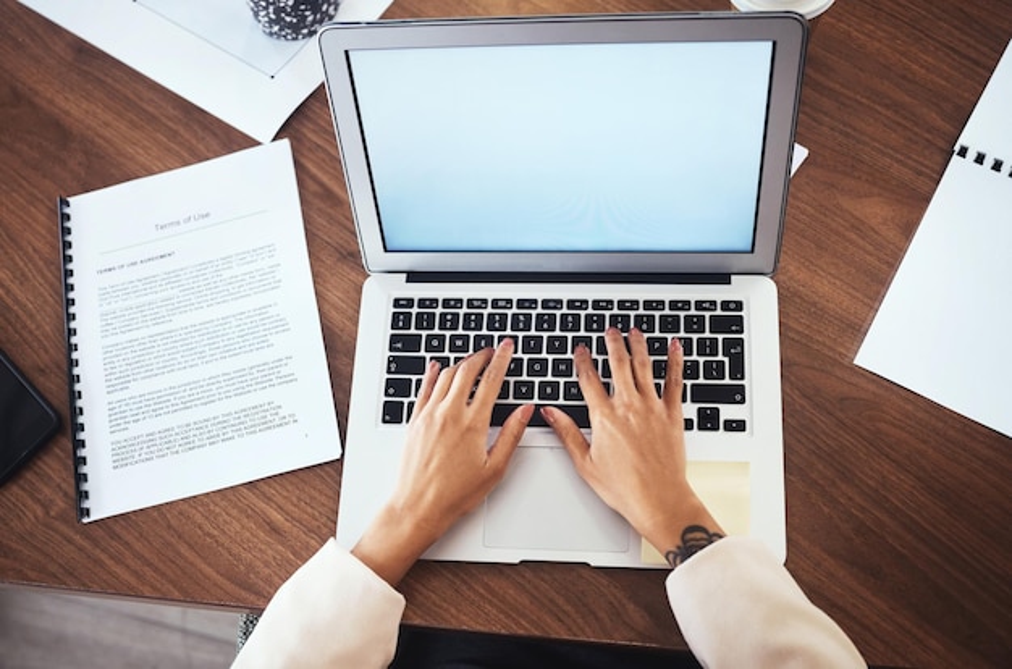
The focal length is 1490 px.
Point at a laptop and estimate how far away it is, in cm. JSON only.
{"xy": [571, 246], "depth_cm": 116.0}
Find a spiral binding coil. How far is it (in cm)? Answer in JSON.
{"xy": [71, 366], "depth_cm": 120.4}
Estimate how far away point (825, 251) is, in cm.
119.1
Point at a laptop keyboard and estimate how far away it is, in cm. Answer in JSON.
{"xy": [560, 343], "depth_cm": 115.9}
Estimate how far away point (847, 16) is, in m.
1.265
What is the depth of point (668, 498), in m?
1.099
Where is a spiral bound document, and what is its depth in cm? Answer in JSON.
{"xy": [193, 335], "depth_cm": 120.3}
